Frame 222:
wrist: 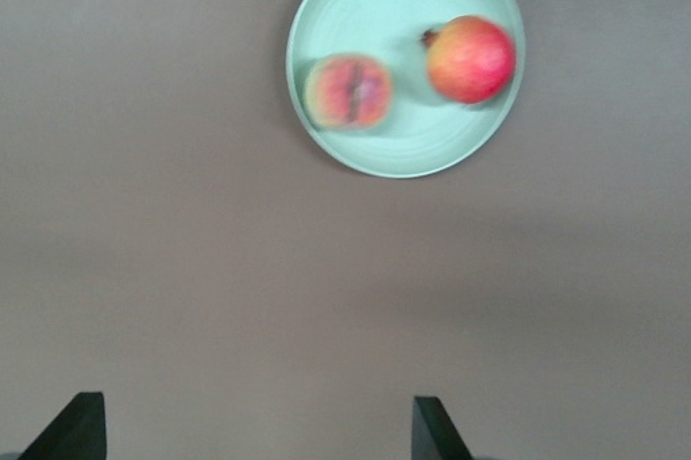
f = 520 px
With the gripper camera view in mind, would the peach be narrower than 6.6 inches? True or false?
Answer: True
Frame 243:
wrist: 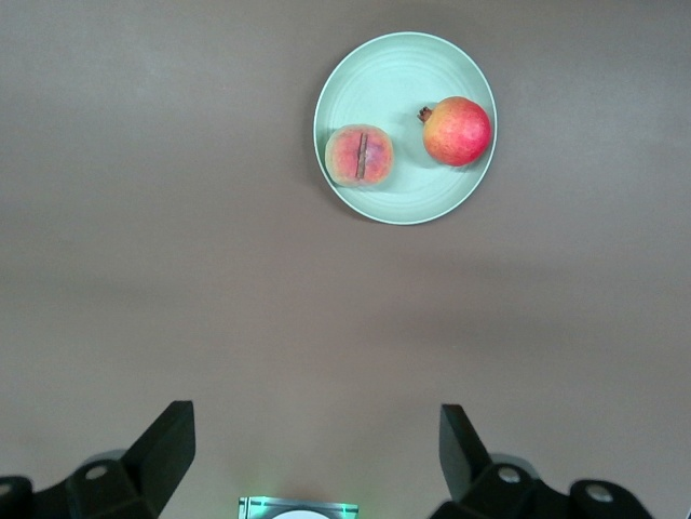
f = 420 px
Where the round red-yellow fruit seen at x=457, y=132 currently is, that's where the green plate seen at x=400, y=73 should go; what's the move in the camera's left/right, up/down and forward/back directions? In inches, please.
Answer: Right by 2.3 inches, down by 3.4 inches, back by 1.6 inches
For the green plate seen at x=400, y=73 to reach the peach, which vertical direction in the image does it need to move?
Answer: Down
